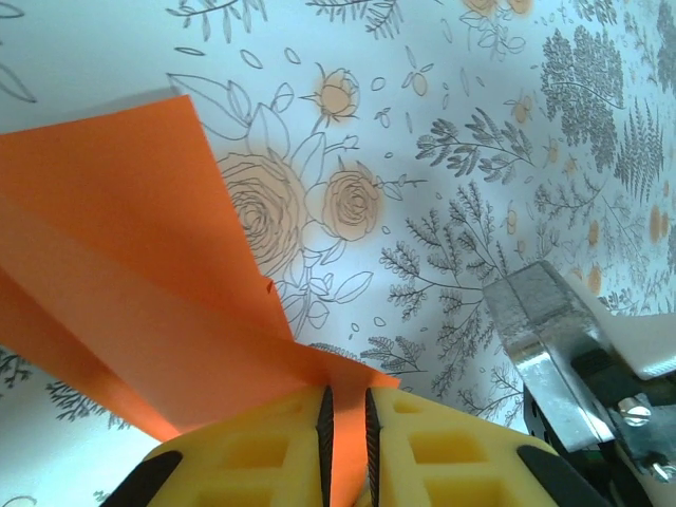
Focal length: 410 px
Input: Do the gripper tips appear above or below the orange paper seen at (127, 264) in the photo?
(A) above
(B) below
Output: (B) below
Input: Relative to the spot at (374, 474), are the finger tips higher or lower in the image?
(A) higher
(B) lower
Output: (A) higher
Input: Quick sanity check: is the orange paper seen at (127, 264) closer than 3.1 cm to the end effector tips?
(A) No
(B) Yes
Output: (A) No
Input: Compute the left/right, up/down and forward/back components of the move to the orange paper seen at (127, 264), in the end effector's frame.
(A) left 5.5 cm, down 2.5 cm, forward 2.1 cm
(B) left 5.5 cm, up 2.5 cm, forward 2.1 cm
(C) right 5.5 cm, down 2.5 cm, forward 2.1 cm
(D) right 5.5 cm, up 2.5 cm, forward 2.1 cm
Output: (B) left 5.5 cm, up 2.5 cm, forward 2.1 cm
